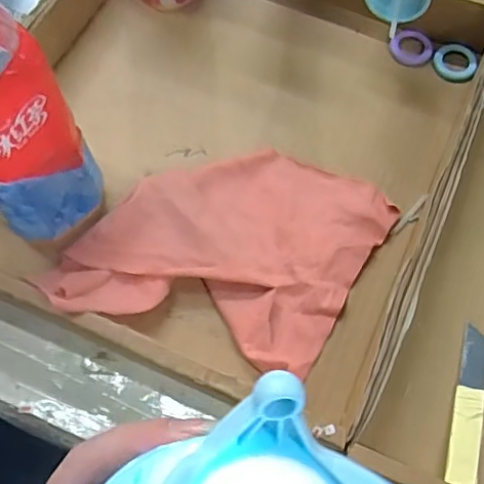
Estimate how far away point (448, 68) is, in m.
0.519
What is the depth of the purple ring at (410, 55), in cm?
52.5
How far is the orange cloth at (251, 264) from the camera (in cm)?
42.0
